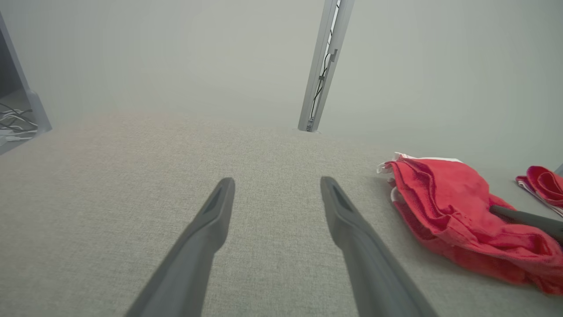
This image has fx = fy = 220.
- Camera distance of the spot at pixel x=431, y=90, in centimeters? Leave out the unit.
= 65.6
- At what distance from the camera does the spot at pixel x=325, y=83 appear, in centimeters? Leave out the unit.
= 67.5
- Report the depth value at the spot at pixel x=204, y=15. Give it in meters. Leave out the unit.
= 0.579
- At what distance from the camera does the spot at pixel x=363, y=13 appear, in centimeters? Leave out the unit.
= 56.9
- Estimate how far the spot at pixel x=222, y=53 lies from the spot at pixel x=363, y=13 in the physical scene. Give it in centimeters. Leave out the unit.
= 40.9
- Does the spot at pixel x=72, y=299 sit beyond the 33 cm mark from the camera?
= No.
